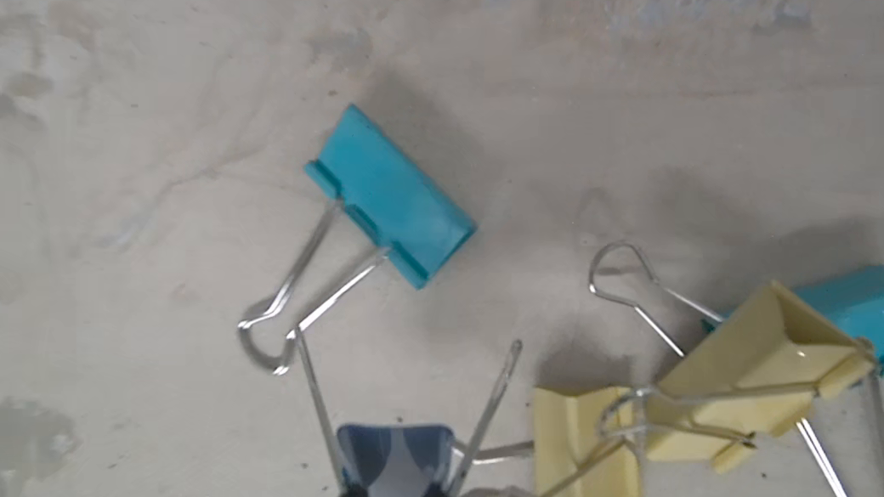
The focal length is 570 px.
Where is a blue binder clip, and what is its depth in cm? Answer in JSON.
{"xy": [416, 227], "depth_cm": 16.9}
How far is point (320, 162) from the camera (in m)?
0.182
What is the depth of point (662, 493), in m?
0.165
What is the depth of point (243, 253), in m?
0.193
